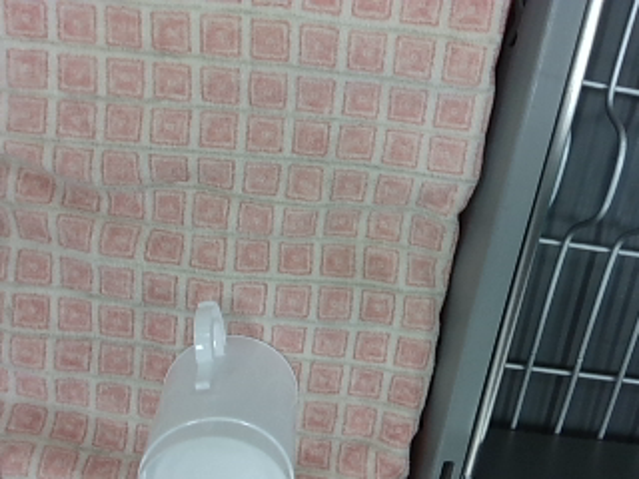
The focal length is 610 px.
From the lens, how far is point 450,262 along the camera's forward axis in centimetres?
31.9

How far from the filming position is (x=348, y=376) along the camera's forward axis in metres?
0.331

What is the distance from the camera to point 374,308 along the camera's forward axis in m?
0.318

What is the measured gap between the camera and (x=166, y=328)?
1.043ft

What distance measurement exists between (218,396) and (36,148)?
0.481 ft

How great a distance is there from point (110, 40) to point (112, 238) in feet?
0.308

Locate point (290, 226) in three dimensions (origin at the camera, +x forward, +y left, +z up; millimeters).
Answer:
(308, 20, 6)

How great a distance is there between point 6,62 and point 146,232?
100 mm

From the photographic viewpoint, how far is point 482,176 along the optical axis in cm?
29.9

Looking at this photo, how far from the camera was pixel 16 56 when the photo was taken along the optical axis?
0.283 metres

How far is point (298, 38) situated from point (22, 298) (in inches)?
7.53

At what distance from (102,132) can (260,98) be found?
0.252 feet

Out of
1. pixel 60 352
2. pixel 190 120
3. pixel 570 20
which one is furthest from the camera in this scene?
pixel 60 352

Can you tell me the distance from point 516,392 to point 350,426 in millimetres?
127

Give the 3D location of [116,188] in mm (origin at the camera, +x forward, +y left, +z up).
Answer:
(302, 105, 25)

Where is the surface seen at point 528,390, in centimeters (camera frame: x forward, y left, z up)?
(40.2, -13.0, -9.9)

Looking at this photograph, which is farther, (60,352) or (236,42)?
(60,352)

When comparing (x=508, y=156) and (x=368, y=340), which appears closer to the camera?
(x=508, y=156)

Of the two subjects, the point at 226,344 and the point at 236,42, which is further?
the point at 226,344

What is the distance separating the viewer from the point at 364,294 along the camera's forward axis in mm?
317

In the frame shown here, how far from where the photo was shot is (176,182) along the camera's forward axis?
0.303 meters

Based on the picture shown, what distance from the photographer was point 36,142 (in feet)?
0.960

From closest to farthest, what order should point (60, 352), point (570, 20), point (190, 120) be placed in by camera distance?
point (570, 20)
point (190, 120)
point (60, 352)
